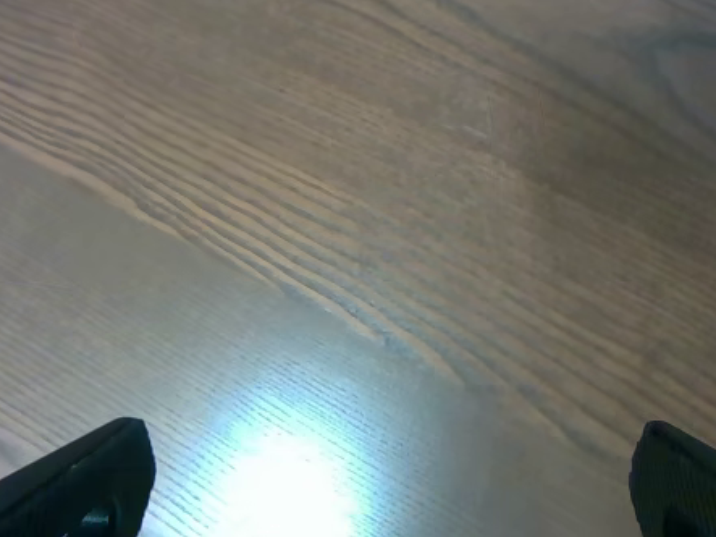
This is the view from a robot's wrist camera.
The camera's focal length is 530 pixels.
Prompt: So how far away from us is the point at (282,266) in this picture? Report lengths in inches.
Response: approximately 14.4 in

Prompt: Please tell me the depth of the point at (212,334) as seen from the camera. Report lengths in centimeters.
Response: approximately 37.1 cm

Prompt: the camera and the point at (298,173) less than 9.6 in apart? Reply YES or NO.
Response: NO

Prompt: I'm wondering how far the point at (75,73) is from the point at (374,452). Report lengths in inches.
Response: approximately 14.0 in

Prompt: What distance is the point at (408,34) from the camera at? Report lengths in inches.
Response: approximately 14.3 in

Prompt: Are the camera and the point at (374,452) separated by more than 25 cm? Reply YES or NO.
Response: YES

